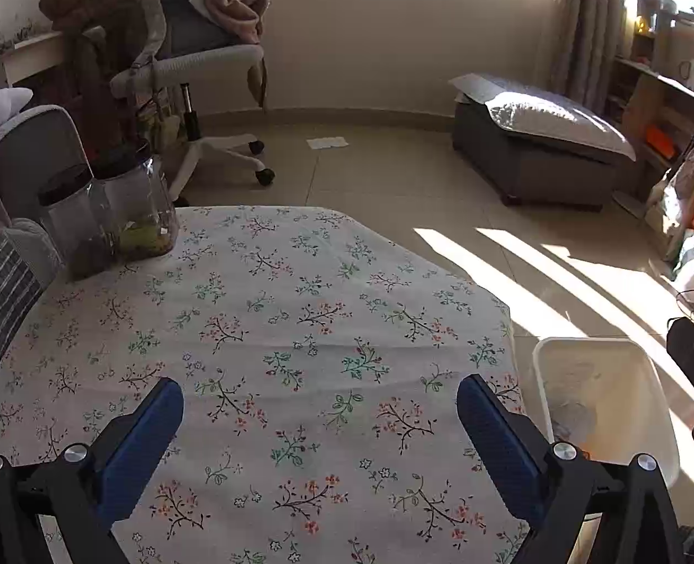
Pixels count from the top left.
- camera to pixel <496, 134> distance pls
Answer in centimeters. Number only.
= 103.1
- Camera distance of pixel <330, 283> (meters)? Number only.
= 0.407
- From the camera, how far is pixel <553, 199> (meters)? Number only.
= 1.061
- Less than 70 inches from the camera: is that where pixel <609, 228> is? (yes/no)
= Yes.
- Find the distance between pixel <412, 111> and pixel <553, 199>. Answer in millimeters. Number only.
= 873
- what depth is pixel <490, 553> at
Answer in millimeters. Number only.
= 186
